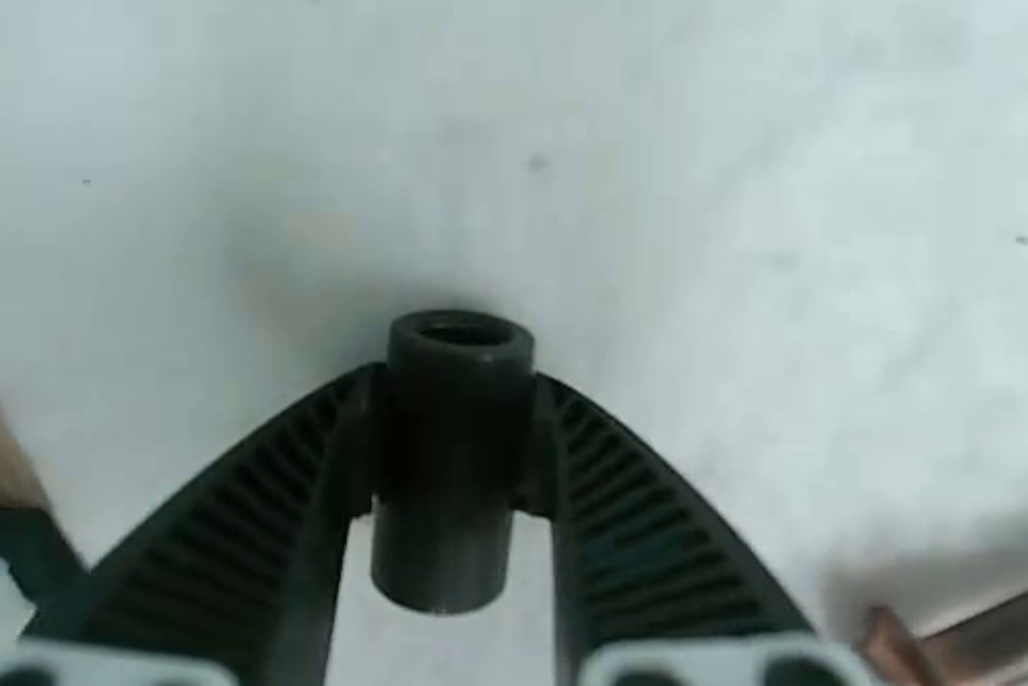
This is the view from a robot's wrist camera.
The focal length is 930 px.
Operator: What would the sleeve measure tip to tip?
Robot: 3.9 cm
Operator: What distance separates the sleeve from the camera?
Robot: 11.6 cm
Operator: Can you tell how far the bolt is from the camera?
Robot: 12.2 cm
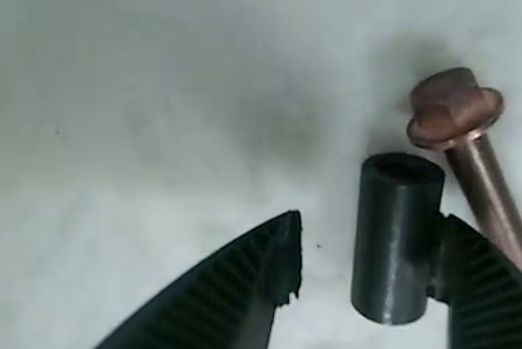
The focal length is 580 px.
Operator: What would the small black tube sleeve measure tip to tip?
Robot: 3.7 cm
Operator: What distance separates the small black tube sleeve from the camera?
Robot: 11.7 cm
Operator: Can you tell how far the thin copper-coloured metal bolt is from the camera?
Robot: 12.4 cm
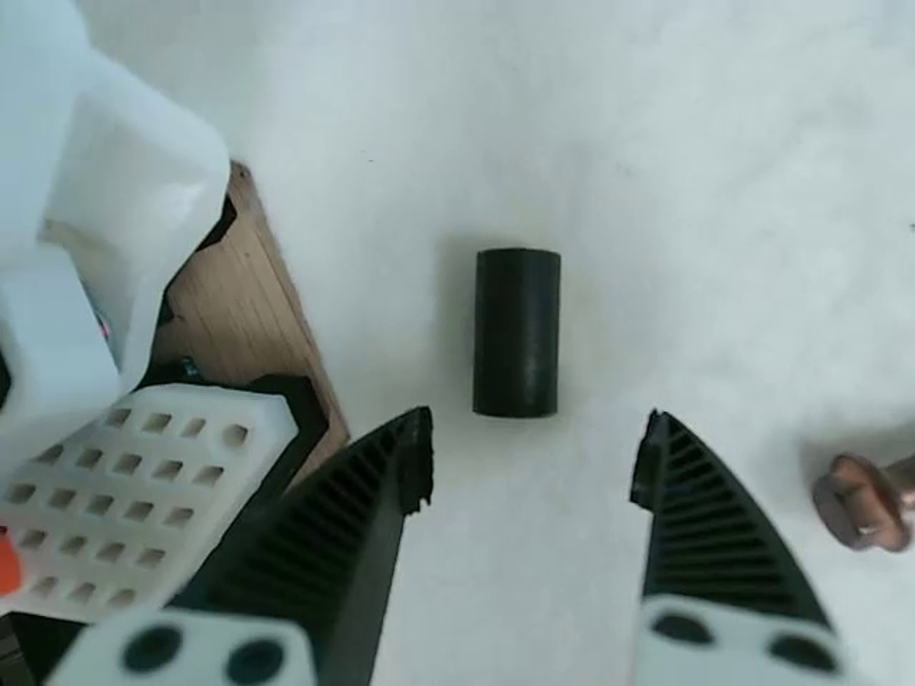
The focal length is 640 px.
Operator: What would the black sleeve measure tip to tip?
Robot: 3.6 cm
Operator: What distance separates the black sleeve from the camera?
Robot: 13.5 cm
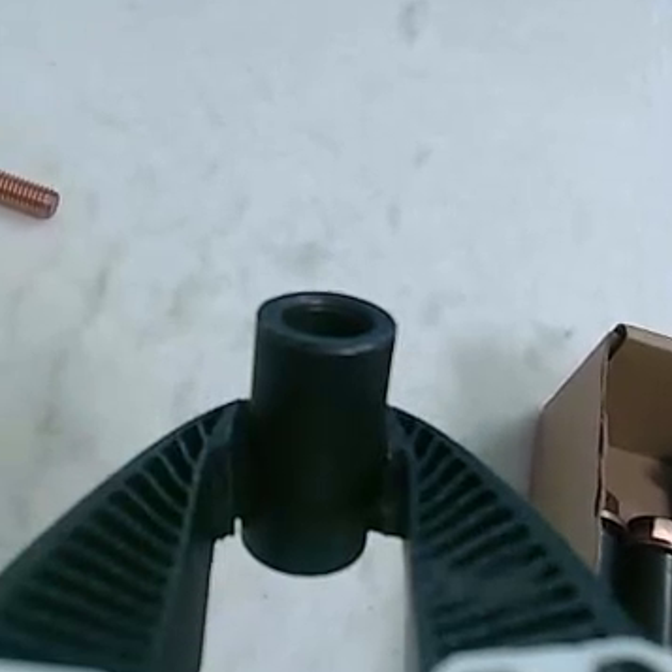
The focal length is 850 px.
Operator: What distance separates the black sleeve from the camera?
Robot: 11.8 cm
